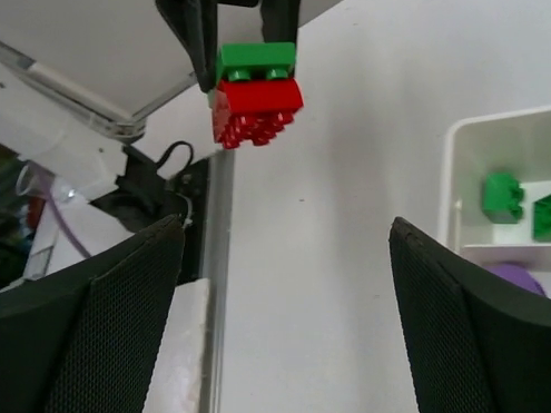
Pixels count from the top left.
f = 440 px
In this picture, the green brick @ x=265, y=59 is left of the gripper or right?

Left.

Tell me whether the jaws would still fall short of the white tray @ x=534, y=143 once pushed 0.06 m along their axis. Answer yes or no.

Yes.

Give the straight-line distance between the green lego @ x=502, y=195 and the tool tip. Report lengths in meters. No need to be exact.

About 0.25 m.

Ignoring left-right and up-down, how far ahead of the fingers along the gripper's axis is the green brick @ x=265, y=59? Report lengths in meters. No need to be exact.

About 0.07 m.

